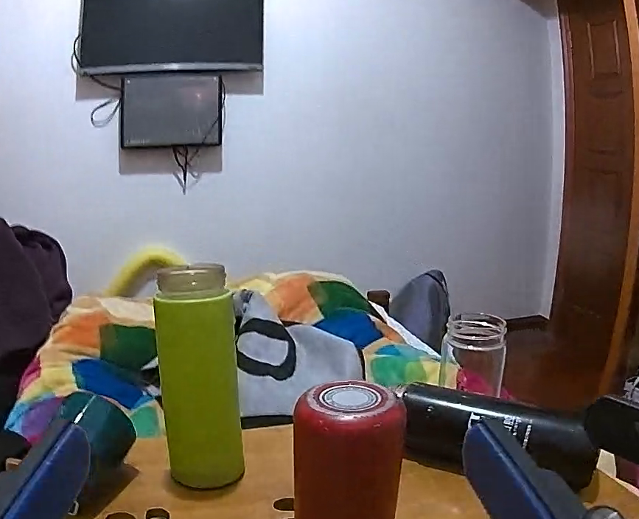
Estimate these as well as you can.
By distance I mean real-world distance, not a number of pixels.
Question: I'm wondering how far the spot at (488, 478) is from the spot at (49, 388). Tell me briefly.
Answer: Around 0.74 m, point to point.

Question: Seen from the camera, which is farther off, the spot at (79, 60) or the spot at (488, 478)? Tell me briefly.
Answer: It's the spot at (79, 60).

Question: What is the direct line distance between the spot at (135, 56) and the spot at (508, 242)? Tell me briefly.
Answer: Best guess: 2.07 m.

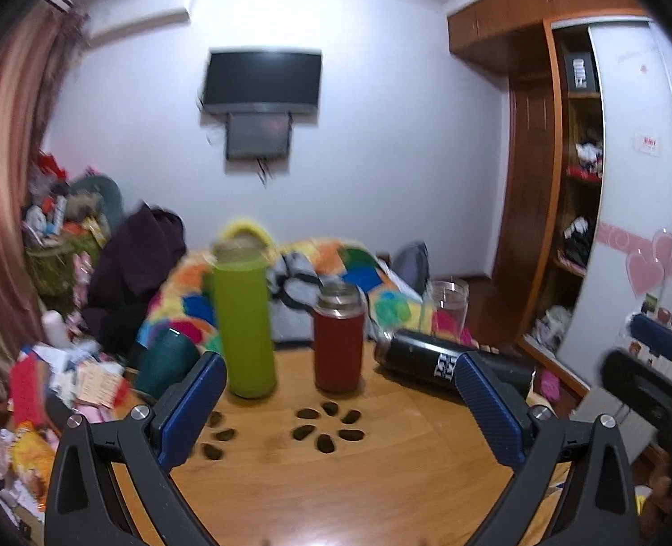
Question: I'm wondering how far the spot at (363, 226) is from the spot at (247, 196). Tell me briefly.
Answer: Around 0.84 m, point to point.

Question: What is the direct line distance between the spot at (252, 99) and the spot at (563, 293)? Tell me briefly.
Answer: Best guess: 2.29 m.

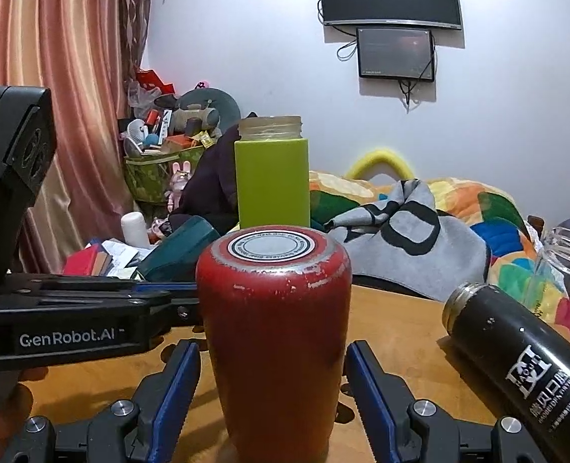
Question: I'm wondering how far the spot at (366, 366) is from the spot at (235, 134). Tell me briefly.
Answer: Around 1.00 m, point to point.

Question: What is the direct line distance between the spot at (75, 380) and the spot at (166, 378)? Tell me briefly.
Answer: Best guess: 0.19 m.

